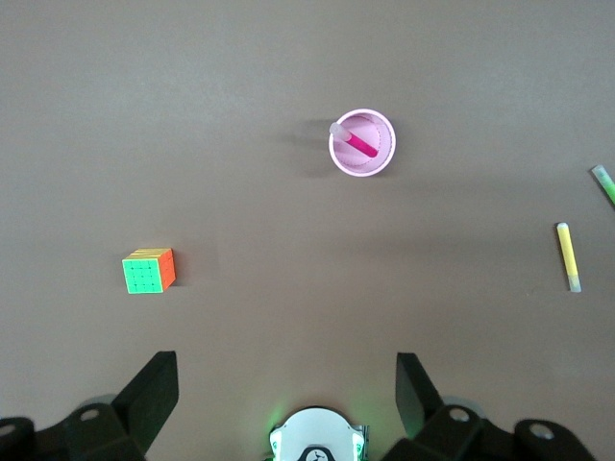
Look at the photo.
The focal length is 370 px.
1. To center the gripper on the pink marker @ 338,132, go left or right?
Confirmed: right.
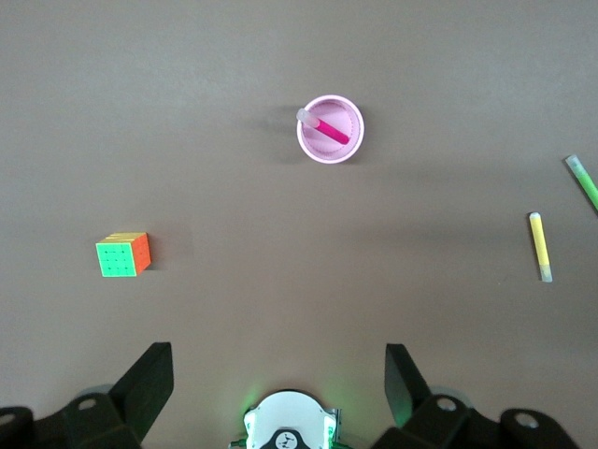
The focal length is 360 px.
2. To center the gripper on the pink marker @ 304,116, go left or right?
Confirmed: right.
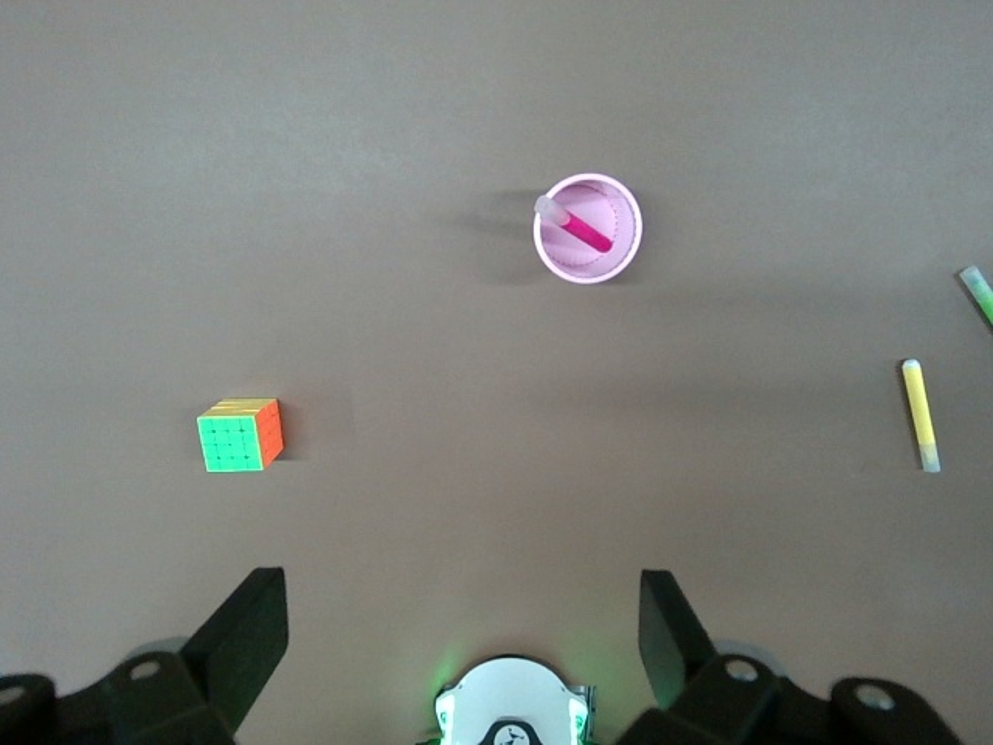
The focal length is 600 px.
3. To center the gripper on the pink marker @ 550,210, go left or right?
Confirmed: right.
